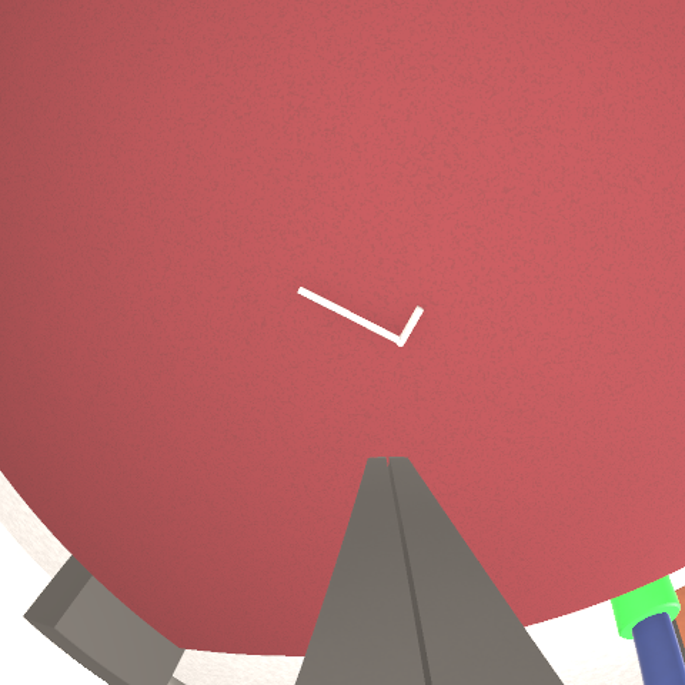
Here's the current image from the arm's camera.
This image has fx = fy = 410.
Forward distance along the approach axis, fingertips to the hex key, in m? Leave out the unit.

0.143

Sideways adjustment for the hex key, in m?

left 0.002

how much to nudge the hand left or right for pixel 510,90
Measure in m.

right 0.081

I need the distance between the fingertips and pixel 157,223. Measure in m. Leave out the unit.

0.240

